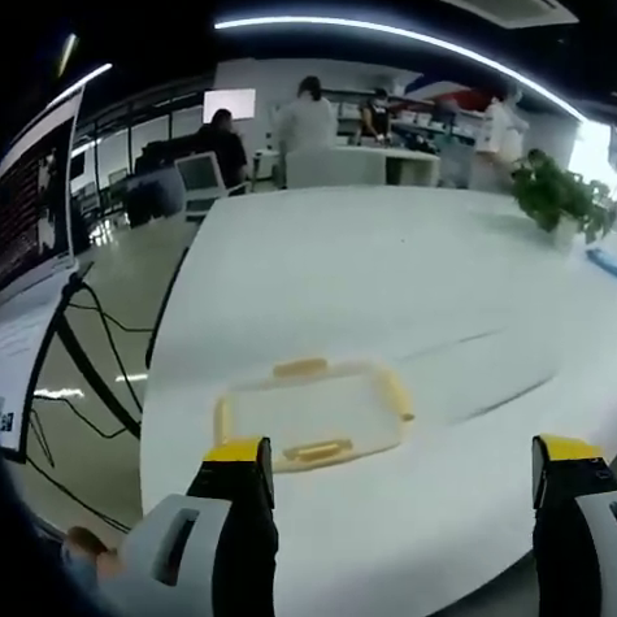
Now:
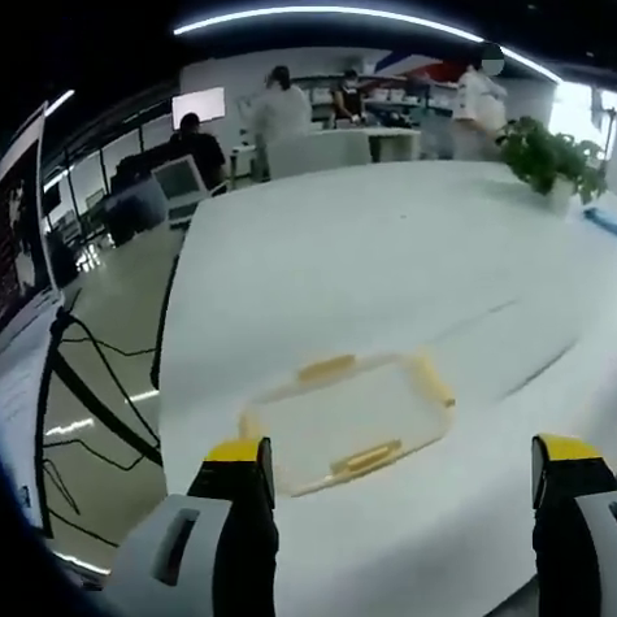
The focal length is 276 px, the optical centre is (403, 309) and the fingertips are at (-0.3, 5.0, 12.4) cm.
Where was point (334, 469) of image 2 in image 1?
[287, 456]
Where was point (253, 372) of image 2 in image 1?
[238, 364]
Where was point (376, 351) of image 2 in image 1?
[347, 359]
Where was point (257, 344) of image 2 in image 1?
[246, 340]
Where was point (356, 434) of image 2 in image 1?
[316, 431]
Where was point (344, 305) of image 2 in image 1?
[331, 315]
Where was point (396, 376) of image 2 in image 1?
[362, 385]
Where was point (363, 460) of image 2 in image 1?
[313, 452]
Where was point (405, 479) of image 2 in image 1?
[353, 479]
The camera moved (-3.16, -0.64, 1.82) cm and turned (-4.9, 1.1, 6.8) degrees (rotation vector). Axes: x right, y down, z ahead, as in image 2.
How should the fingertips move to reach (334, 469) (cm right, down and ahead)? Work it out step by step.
Match in image 1: (287, 456)
Lens distortion: too large to triangulate
Estimated depth: about 18.1 cm
Right of the camera: about -5.3 cm
Down from the camera: about 12.2 cm
Offset = (right, down, depth) - fingertips = (-5.3, 12.2, 18.1) - (-0.3, 5.0, 12.4) = (-5.0, 7.2, 5.7) cm
Between the fingers? no
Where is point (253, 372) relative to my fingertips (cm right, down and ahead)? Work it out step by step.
Match in image 1: (238, 364)
Lens distortion: too large to triangulate
Estimated depth: about 27.0 cm
Right of the camera: about -16.7 cm
Down from the camera: about 6.9 cm
Offset = (right, down, depth) - fingertips = (-16.7, 6.9, 27.0) - (-0.3, 5.0, 12.4) = (-16.4, 1.9, 14.6) cm
Between the fingers? no
